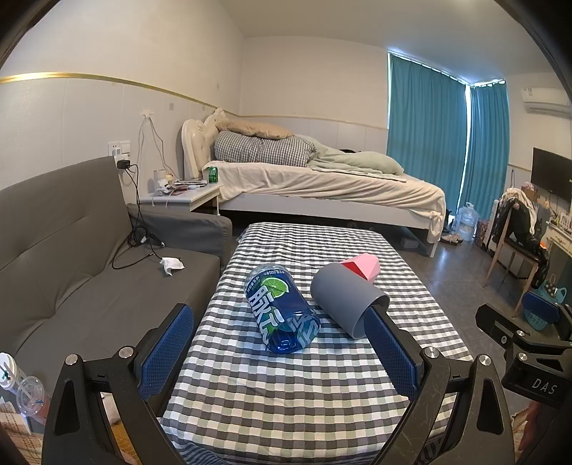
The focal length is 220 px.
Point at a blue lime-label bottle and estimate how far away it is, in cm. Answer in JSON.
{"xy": [286, 322], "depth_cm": 21.5}
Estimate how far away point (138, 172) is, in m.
1.050
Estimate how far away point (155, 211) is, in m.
0.892
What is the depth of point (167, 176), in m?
1.294
